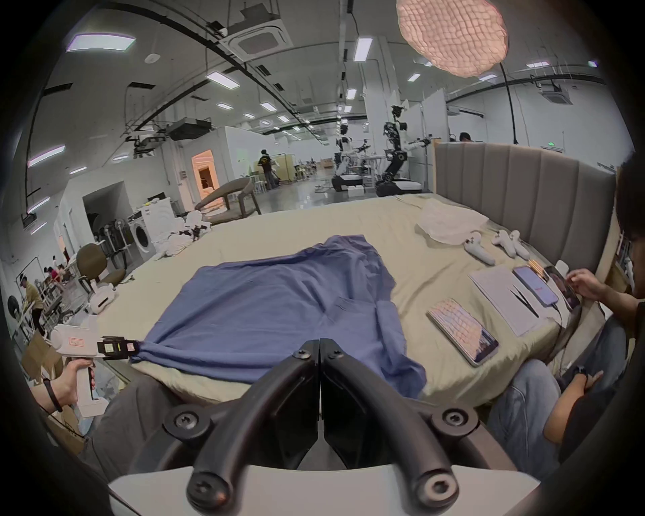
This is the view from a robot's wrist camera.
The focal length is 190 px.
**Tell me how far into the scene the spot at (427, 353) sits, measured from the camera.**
252 mm.

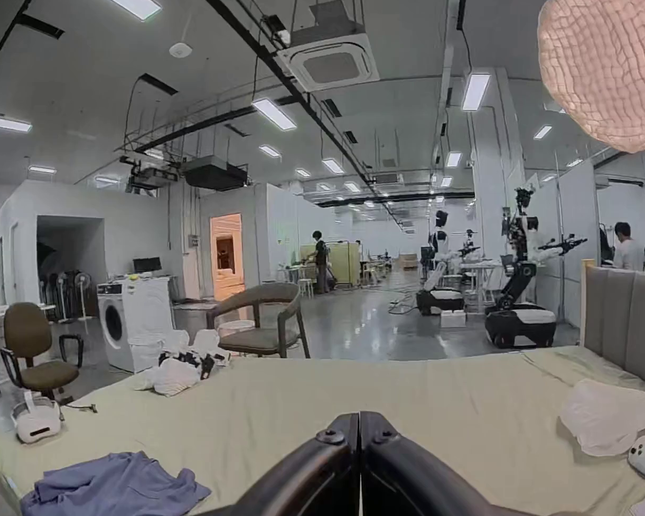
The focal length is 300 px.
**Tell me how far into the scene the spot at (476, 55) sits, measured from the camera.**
4859 mm.

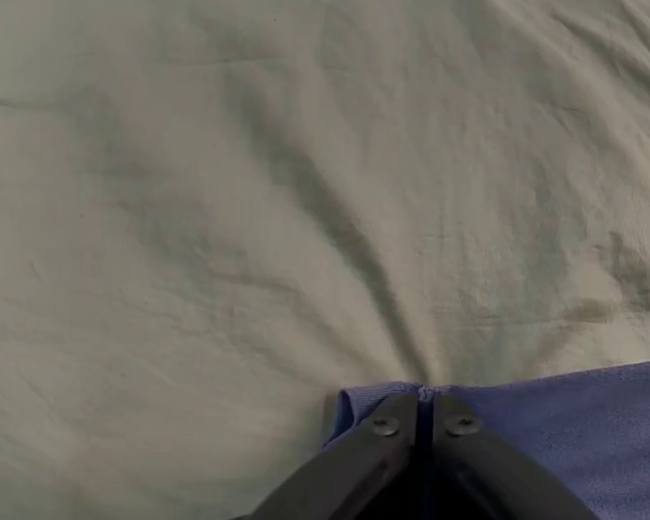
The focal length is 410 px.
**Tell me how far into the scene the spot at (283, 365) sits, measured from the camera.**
105 mm.

